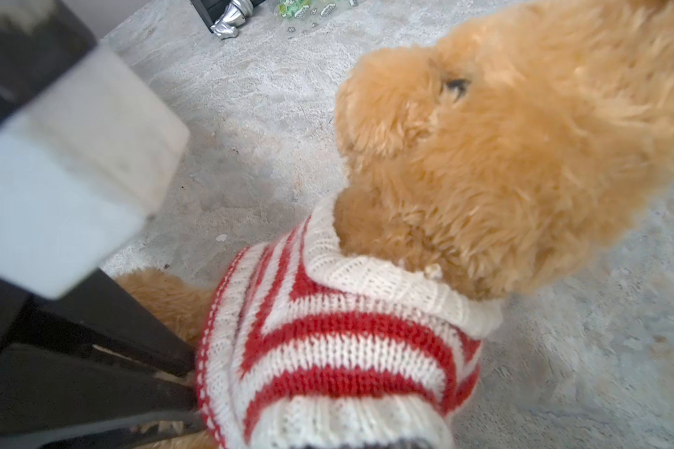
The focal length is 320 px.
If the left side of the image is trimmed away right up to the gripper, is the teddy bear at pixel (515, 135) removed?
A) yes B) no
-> B
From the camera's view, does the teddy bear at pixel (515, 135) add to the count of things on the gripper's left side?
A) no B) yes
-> A
